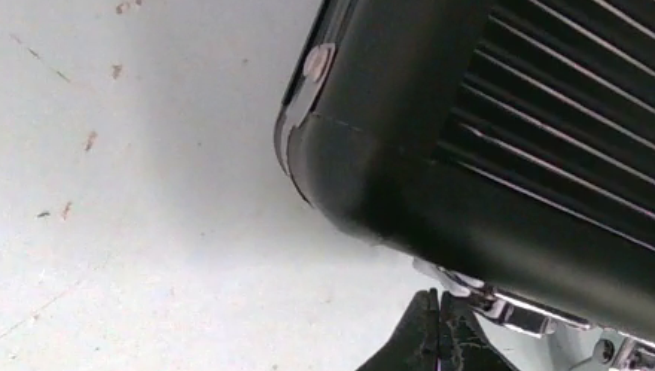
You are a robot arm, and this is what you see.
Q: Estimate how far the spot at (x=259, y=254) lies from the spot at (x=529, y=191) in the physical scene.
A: 7.6 cm
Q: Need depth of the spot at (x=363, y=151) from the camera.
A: 8.8 cm
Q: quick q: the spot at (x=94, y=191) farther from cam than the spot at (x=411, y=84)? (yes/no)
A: yes
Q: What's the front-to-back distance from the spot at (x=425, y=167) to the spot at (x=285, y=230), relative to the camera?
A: 6.4 cm
